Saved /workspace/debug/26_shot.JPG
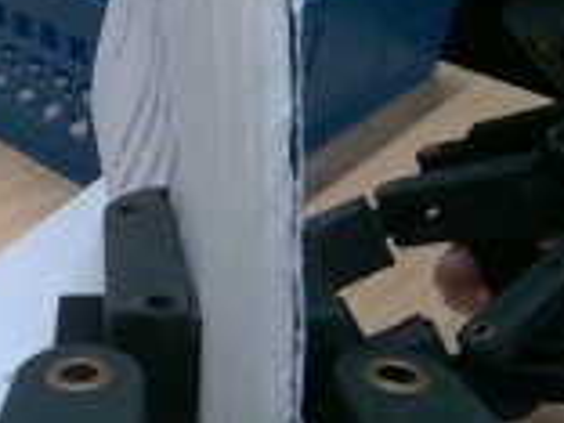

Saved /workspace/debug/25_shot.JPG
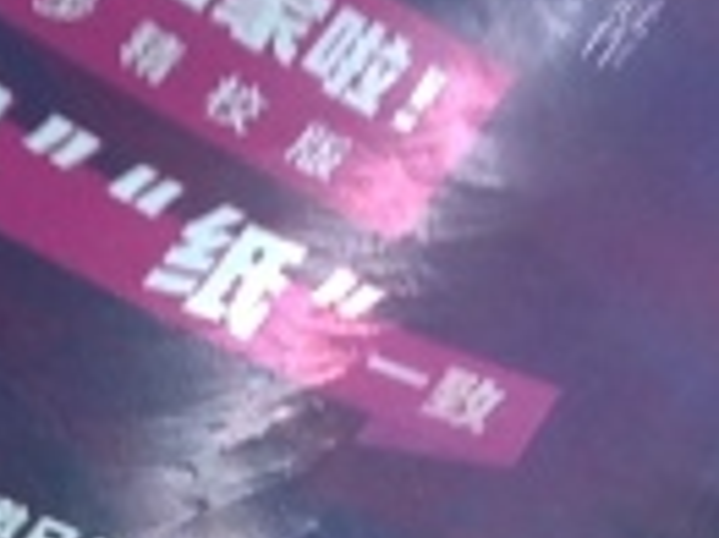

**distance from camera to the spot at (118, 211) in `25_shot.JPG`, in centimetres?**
Approximately 12.1cm.

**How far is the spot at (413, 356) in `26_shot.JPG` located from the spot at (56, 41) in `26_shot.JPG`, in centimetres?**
About 29.5cm, straight-line.

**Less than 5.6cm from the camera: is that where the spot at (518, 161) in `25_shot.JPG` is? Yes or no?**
No.

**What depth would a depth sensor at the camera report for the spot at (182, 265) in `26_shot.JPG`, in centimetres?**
Estimated at 9.1cm.

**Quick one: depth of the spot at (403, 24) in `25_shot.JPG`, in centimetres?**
Around 13.2cm.

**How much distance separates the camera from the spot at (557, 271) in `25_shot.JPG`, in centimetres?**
Its depth is about 12.4cm.

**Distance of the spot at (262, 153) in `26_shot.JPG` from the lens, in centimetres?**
It's about 7.7cm away.

